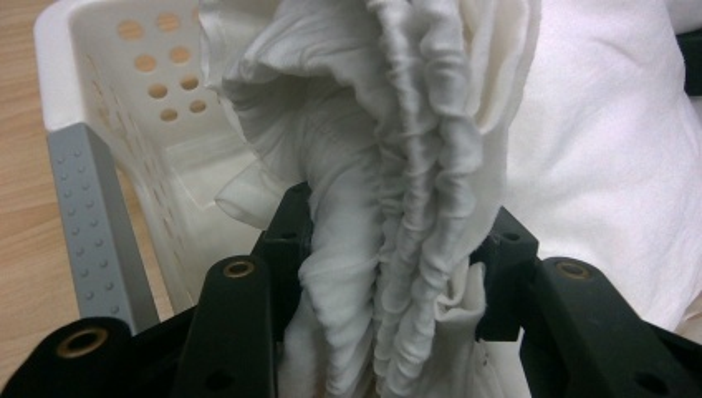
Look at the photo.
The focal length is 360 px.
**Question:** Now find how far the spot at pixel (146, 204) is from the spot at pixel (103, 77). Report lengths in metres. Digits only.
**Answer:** 0.060

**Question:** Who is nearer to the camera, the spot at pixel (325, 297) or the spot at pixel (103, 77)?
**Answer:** spot at pixel (325, 297)

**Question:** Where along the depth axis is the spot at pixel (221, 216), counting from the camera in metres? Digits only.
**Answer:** 0.182

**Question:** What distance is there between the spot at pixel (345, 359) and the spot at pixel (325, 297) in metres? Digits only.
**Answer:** 0.013

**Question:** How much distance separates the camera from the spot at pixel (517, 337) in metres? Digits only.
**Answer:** 0.078

